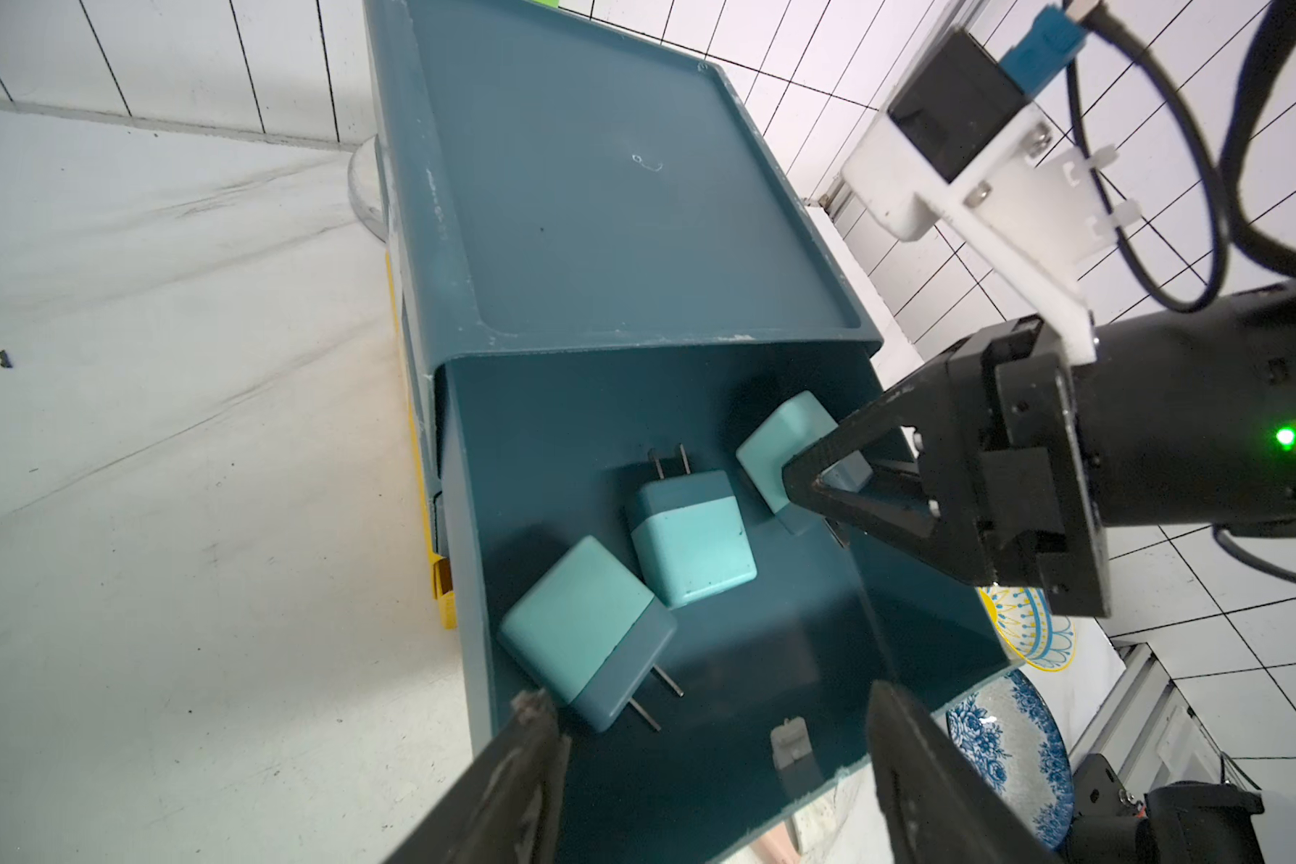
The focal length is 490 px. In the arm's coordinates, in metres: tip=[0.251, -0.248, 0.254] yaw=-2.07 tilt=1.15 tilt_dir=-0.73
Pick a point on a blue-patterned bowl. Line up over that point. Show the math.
Blue-patterned bowl: pixel (1003, 729)
Going straight down, the gripper lands at: (605, 737)
Offset right in the picture ~ 0.385 m
Offset up in the picture ~ 0.032 m
Picture right, in the arm's axes = (cos(yaw), sin(yaw)) = (cos(-2.07), sin(-2.07)) = (-0.479, -0.878)
Picture up, in the arm's axes = (-sin(yaw), cos(yaw)) = (0.878, -0.479)
Move = offset right * picture right + offset up * picture up = 0.385 * (-0.479, -0.878) + 0.032 * (0.878, -0.479) = (-0.156, -0.353) m
Goal = tip + move = (0.251, -0.248) + (-0.156, -0.353) = (0.095, -0.601) m
Length of the move = sqrt((-0.156)**2 + (-0.353)**2) = 0.386 m
Already lined up (within 0.02 m)? 0.386 >= 0.02, so no
